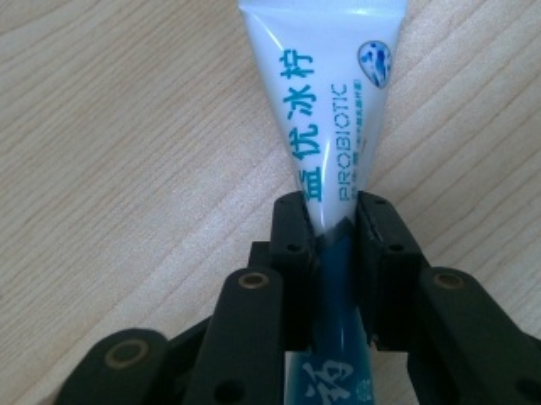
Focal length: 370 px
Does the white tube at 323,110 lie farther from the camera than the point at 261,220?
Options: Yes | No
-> No
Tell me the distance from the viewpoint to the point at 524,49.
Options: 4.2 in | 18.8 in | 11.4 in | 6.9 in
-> 4.2 in
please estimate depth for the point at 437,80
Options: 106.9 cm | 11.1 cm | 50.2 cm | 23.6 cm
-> 11.1 cm
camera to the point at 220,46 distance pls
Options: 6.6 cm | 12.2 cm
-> 12.2 cm
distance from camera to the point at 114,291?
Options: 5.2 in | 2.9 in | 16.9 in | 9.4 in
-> 5.2 in
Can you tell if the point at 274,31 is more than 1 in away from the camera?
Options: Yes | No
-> Yes
